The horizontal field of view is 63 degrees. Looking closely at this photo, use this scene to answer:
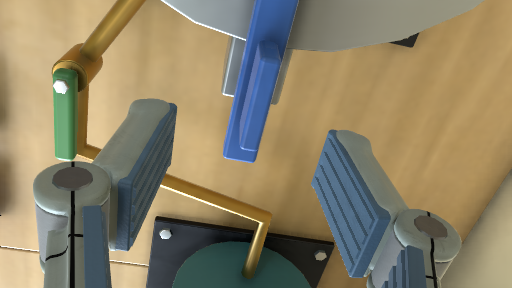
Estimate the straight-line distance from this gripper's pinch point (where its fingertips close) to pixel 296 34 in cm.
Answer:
7.6

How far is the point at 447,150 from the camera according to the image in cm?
40.9

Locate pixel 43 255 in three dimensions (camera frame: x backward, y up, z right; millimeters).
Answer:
(-90, -24, -46)

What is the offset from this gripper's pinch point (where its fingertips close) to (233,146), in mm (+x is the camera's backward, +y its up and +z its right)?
(-63, 5, -8)

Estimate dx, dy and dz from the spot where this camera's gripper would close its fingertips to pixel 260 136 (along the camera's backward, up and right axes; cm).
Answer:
(-3.6, 0.9, 0.4)

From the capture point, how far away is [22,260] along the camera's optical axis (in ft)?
1.538

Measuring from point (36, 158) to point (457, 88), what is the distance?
1.311 ft

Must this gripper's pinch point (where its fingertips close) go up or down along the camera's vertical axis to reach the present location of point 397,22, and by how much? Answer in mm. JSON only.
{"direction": "up", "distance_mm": 58}

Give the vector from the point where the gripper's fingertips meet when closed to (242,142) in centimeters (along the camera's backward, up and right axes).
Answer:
(-3.7, 0.6, -0.3)

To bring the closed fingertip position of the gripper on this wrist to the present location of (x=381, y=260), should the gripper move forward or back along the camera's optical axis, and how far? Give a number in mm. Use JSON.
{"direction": "back", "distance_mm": 24}

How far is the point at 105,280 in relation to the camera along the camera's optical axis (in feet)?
0.224

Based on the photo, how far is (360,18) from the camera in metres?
0.176

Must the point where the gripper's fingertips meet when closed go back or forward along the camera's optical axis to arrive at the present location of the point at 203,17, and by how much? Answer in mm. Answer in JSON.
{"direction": "forward", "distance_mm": 47}

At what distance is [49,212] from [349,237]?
7.3 centimetres

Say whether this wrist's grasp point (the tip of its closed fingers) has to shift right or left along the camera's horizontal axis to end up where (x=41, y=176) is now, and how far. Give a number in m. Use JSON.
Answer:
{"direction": "left", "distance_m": 0.042}

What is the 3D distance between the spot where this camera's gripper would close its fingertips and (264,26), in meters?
0.063

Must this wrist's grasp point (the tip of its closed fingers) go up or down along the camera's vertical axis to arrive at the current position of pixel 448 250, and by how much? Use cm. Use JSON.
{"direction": "down", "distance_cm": 1.8}

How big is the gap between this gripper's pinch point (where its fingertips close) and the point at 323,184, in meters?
0.025

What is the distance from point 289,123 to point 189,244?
178mm

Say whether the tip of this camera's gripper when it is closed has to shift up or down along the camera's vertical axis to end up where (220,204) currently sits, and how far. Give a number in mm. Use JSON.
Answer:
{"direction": "down", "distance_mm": 45}
